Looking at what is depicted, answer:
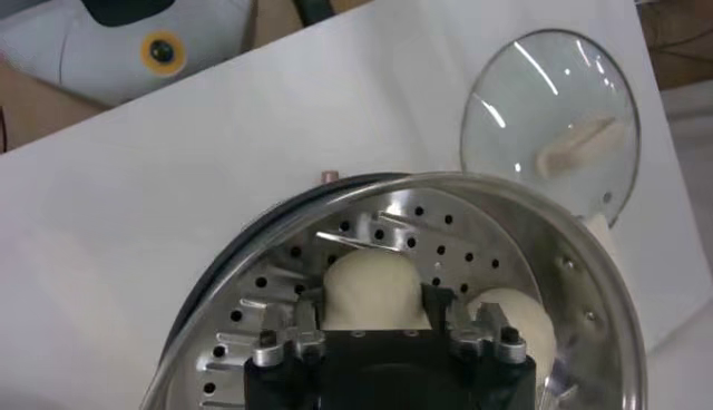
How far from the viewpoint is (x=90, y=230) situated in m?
0.323

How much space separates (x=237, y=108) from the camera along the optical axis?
1.165 feet

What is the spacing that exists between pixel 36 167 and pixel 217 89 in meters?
0.165

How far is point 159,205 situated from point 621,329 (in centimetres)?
37.7

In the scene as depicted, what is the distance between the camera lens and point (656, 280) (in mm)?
540

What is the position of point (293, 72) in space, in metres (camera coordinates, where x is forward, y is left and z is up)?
(0.369, 0.066, 0.140)

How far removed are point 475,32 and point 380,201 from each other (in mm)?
303

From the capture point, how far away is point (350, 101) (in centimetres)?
38.9

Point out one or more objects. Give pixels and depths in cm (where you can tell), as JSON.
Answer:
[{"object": "baozi", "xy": [371, 288]}, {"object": "steamer", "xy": [446, 241], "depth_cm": 26.4}, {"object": "cover", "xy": [552, 123], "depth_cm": 46.8}]

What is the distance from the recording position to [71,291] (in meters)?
0.321

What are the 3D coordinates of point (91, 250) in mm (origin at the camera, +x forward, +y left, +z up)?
(324, 238, -34)

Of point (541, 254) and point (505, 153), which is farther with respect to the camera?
point (505, 153)

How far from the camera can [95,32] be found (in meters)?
0.738

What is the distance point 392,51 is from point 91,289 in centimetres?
37.6

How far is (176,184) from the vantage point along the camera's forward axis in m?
0.342

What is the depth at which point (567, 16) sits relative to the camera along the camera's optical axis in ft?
1.544

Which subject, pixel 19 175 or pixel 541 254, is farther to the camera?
pixel 19 175

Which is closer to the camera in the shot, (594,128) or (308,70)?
(308,70)
